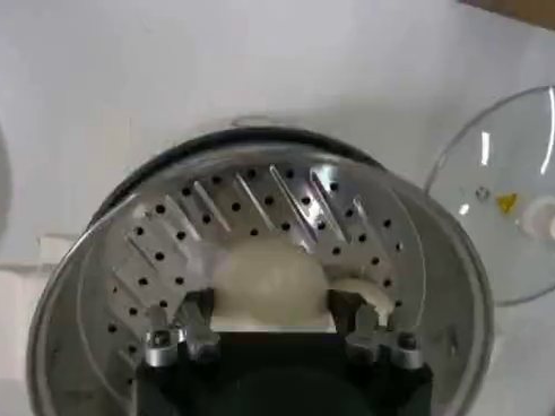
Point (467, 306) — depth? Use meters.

Approximately 0.277 m

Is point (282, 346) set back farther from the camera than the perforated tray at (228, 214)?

No

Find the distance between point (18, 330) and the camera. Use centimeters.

Approximately 22.7 cm

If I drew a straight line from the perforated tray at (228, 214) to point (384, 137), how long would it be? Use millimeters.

Approximately 252 mm

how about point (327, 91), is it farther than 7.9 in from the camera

Yes

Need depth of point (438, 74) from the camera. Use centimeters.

Approximately 44.1 cm

